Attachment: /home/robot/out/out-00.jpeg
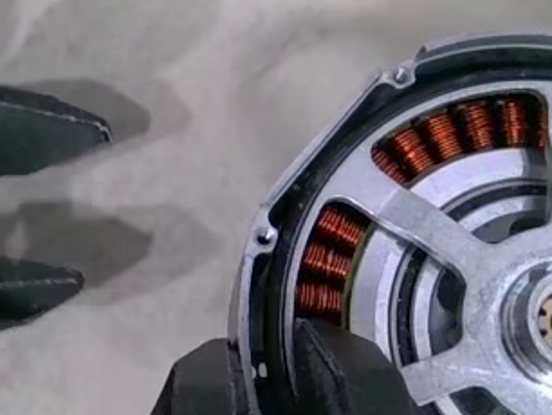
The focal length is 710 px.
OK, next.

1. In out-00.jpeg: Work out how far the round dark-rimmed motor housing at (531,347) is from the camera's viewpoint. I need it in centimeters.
About 9.9 centimetres.
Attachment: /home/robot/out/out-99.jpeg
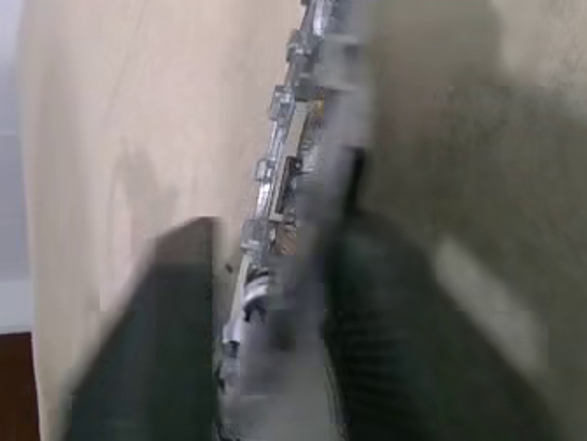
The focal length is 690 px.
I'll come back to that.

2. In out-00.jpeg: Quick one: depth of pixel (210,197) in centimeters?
About 19.9 centimetres.
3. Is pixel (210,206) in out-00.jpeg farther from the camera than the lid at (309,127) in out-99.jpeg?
Yes.
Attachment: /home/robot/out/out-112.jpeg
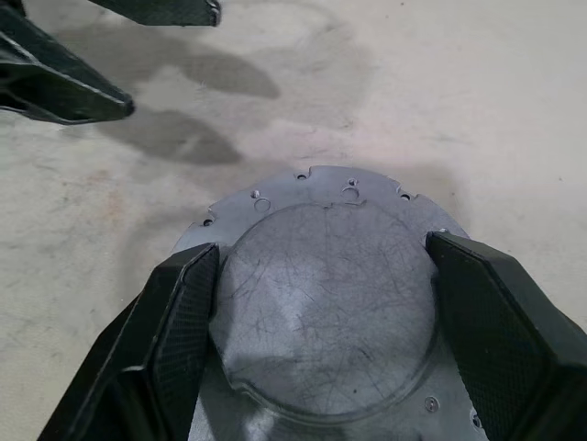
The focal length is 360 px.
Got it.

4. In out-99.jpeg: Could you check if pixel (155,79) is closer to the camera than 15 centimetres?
No.
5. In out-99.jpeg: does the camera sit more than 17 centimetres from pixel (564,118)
No.
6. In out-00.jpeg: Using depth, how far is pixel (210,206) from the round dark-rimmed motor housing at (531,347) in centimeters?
About 11.3 centimetres.
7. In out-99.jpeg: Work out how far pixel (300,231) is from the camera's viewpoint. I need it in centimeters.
About 8.7 centimetres.
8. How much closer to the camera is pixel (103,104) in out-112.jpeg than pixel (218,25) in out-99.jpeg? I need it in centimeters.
10.8 centimetres.
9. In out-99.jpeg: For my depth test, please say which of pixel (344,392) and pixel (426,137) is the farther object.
Pixel (426,137).
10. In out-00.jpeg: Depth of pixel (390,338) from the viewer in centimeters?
About 11.1 centimetres.
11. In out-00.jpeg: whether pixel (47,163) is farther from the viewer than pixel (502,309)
Yes.
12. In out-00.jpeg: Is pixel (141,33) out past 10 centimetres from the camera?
Yes.
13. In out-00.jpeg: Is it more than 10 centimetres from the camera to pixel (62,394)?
Yes.
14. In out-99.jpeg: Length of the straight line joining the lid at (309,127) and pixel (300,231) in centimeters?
About 1.3 centimetres.
